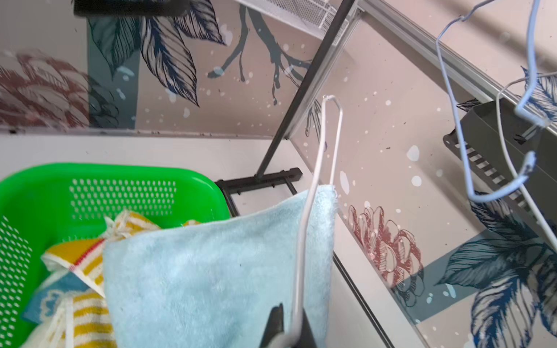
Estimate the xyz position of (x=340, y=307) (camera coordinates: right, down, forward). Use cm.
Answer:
(12.6, 25.5, 48.9)

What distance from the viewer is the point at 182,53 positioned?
540 millimetres

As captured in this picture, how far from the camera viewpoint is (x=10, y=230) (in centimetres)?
28.3

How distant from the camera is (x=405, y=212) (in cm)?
58.8

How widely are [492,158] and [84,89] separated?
2.348ft

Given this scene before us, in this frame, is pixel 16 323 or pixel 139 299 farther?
pixel 16 323

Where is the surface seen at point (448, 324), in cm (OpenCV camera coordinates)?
(38.0, 31.3, 52.4)

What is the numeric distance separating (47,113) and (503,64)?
0.875m

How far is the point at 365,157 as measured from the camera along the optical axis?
2.170ft

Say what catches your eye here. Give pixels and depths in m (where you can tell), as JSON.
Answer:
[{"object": "white wire hanger", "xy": [297, 283]}, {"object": "light-blue towel", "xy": [212, 283], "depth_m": 0.176}]

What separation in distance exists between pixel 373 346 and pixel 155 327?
1.478 feet

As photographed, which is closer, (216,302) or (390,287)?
(216,302)

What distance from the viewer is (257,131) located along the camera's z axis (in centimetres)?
82.3

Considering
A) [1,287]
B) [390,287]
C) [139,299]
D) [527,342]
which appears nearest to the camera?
[139,299]

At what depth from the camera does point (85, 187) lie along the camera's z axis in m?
0.347

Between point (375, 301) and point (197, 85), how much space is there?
0.632 m

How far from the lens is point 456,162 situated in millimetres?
503

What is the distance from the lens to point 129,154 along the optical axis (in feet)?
1.655
